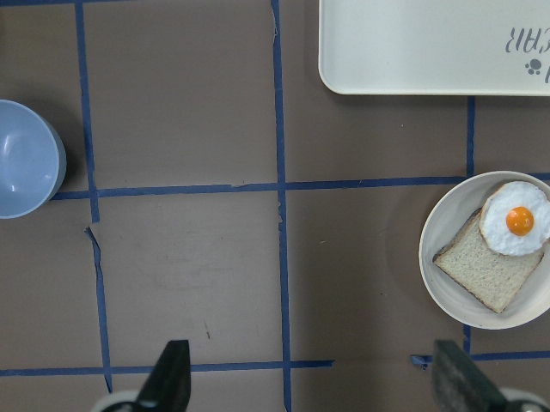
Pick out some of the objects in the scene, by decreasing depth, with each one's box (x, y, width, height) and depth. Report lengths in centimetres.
- white bowl: [419, 171, 131, 159]; 50.7 cm
- bread slice: [433, 209, 111, 104]; 49.9 cm
- light blue bowl: [0, 100, 66, 119]; 49.9 cm
- white rectangular tray: [319, 0, 231, 95]; 48.9 cm
- fried egg: [480, 181, 70, 75]; 48.1 cm

